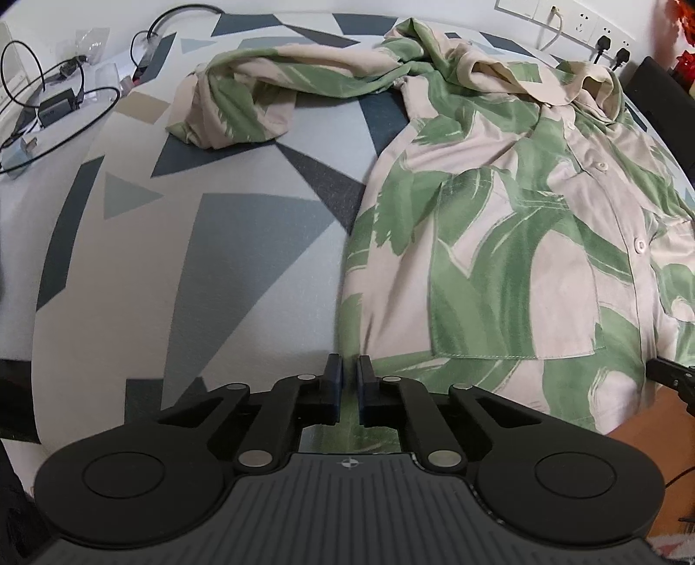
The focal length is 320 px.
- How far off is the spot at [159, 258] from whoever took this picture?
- About 18.1 centimeters from the camera.
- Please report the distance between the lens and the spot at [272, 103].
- Approximately 23.5 centimeters.
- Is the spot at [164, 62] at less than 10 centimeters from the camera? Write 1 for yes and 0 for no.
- 0
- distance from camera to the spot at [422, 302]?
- About 16.8 centimeters from the camera.
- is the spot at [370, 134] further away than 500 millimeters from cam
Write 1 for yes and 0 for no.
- 0
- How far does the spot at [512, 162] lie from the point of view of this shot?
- The spot at [512, 162] sits about 22.6 centimeters away.
